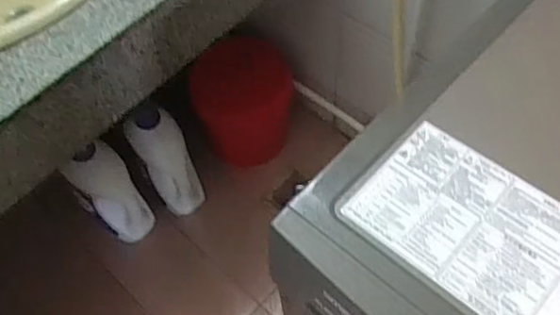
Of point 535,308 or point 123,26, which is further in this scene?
point 123,26

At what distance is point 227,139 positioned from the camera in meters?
1.494

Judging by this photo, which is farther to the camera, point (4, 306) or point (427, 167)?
point (4, 306)

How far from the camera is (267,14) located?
56.14 inches

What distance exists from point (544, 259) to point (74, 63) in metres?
0.634

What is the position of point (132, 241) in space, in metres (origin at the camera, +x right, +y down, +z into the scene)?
(-0.385, 0.220, 1.472)

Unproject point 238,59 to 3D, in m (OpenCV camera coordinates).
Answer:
(-0.107, -0.250, 1.444)

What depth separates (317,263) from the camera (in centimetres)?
54.7

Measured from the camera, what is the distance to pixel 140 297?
1.478m

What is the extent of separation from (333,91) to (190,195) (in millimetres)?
472

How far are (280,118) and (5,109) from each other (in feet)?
2.921

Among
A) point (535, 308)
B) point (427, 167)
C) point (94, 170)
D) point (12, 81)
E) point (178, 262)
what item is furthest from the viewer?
point (178, 262)

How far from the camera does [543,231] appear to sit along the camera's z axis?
551mm

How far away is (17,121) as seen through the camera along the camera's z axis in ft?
2.515

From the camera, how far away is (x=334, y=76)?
151.3 cm

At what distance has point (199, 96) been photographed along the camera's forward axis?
1422 millimetres

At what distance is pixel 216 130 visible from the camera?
4.844 feet

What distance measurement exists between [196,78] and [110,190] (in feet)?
1.139

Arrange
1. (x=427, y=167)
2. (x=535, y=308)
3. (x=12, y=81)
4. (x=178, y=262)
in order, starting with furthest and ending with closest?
(x=178, y=262)
(x=12, y=81)
(x=427, y=167)
(x=535, y=308)

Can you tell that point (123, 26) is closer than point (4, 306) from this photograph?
Yes

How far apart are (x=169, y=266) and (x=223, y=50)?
1.931ft

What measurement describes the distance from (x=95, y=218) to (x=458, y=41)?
0.947m

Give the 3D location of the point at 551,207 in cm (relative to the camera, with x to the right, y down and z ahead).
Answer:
(27.2, 5.0, 56.4)
